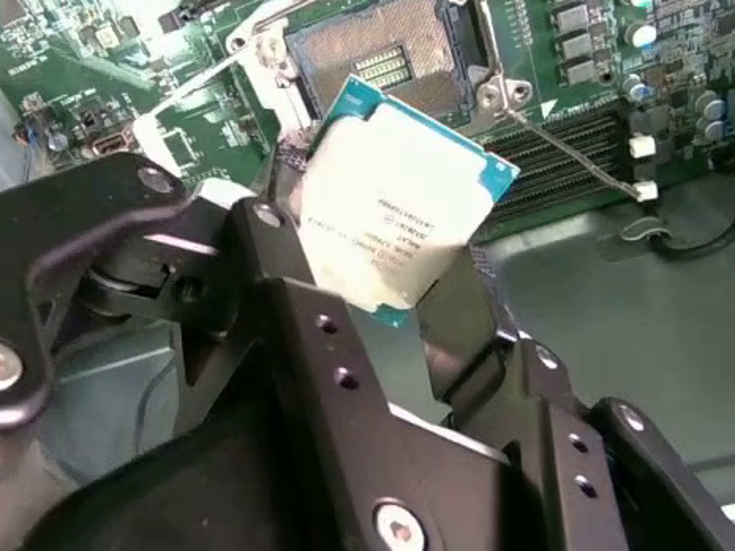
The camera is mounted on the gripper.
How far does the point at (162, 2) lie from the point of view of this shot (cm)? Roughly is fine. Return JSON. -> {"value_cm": 22}
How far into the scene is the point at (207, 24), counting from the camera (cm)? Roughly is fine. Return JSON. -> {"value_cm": 22}
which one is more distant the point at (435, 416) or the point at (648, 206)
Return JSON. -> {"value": "point at (648, 206)"}
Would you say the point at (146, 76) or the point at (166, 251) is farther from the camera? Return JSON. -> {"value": "point at (146, 76)"}
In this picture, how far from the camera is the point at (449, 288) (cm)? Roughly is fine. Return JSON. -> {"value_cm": 15}
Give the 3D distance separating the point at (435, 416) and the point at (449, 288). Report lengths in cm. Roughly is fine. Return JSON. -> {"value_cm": 9}
